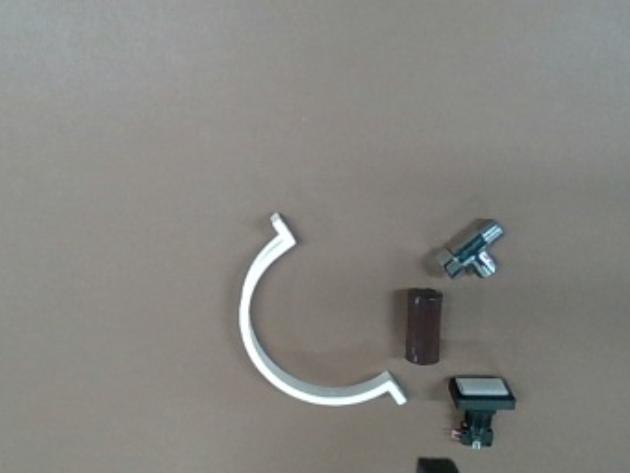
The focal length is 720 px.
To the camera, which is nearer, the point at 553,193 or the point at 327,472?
the point at 553,193

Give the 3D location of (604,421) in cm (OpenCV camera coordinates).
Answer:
(26.1, 16.7, 67.6)

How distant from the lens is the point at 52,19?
57.4 cm

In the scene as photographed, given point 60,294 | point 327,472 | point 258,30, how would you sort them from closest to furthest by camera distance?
point 258,30, point 60,294, point 327,472

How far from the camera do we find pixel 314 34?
58.9 centimetres

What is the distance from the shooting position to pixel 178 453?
0.66m

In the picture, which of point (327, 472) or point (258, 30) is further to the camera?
point (327, 472)

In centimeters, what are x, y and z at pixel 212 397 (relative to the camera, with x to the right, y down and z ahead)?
(-9.4, 14.7, 65.1)

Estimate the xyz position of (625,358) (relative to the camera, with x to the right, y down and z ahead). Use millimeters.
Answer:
(274, 108, 663)

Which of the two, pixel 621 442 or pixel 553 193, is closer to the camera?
pixel 553 193

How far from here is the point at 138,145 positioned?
1.967ft

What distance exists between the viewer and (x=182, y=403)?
651 millimetres

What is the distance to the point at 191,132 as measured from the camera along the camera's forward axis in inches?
23.62

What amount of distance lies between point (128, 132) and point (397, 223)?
242 millimetres

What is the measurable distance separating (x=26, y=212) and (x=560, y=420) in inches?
20.16

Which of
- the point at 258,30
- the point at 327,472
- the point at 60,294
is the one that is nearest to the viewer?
the point at 258,30

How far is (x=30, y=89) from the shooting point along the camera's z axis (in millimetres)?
584

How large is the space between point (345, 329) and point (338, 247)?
0.245 feet

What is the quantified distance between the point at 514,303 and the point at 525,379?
2.86 inches

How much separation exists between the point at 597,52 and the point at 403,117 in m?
0.17

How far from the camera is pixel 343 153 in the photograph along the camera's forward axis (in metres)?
0.61

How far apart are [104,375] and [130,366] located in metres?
0.03

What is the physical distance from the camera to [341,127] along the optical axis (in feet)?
1.99
